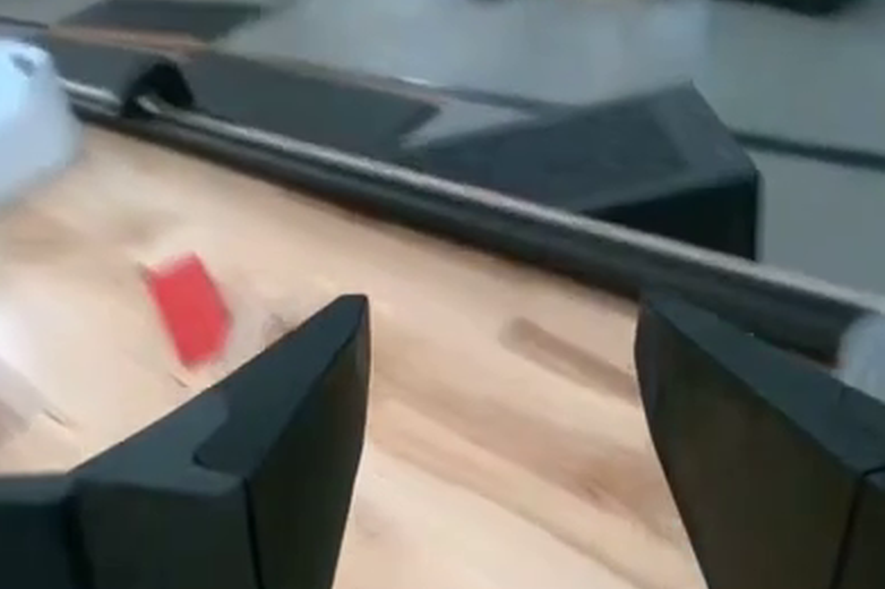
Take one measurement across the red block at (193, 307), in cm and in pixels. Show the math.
Physical span ≈ 3.2 cm
Opposite edges: (163, 321), (221, 296)
Span in pixels = sqrt((221 - 163)^2 + (321 - 296)^2) = 63 px
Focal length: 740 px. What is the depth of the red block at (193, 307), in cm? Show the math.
Depth = focal length * physical span / span in pixels = 740 * 3.2 / 63 = 37.6 cm
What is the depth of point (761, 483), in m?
0.072
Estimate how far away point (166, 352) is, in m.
0.376
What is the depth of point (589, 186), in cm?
87.3
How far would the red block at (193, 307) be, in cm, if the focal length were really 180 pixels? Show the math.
Depth = focal length * physical span / span in pixels = 180 * 3.2 / 63 = 9.1 cm
